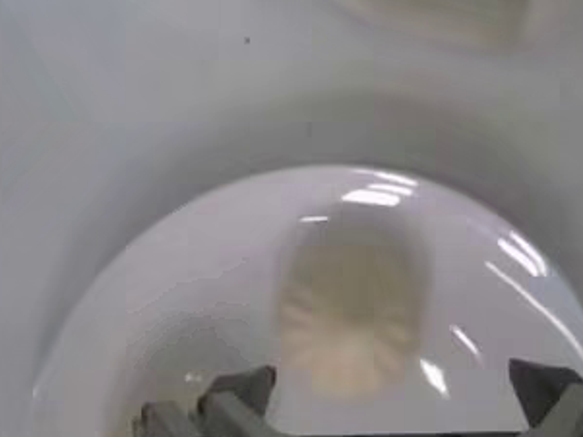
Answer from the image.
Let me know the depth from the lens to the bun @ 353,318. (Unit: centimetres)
35.1 cm
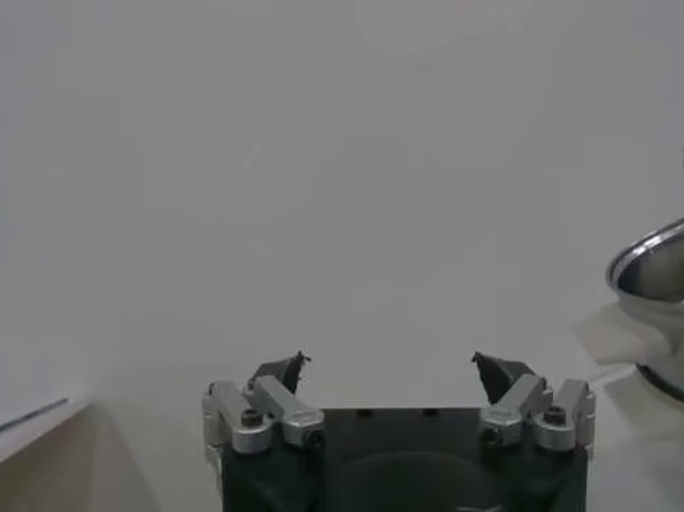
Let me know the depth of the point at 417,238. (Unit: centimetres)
63.2 cm
